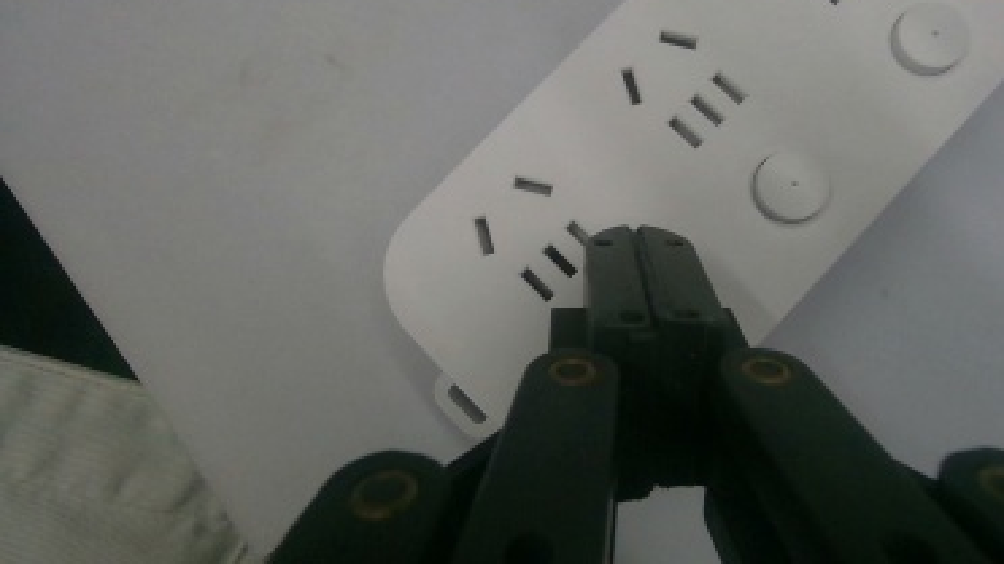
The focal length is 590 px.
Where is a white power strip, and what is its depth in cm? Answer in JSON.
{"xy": [740, 117], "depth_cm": 11.7}
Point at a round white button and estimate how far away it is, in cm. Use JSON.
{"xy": [932, 31], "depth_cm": 11.7}
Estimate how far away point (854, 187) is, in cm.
11.5
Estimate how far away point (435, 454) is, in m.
0.142
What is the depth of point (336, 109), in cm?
15.2
